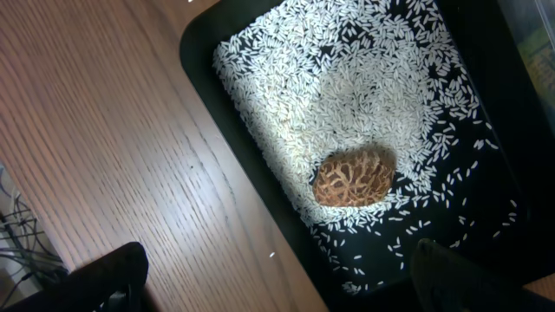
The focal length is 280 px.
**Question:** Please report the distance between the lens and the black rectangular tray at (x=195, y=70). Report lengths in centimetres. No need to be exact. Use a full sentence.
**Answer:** The black rectangular tray at (x=195, y=70) appears at a camera distance of 22 cm.

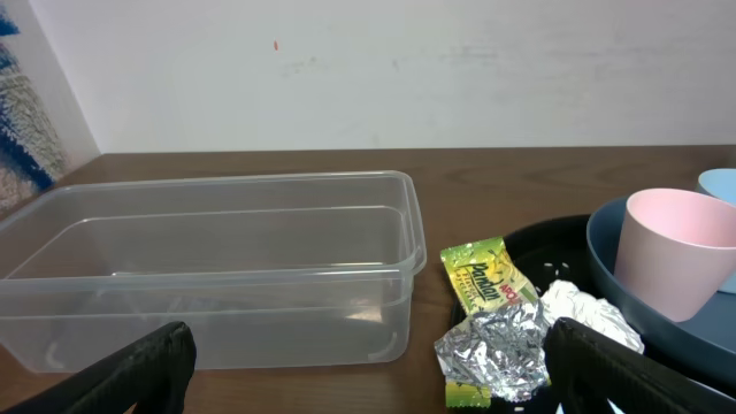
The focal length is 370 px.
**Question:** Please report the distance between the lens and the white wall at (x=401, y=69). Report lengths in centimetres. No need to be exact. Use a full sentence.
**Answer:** The white wall at (x=401, y=69) appears at a camera distance of 54 cm.

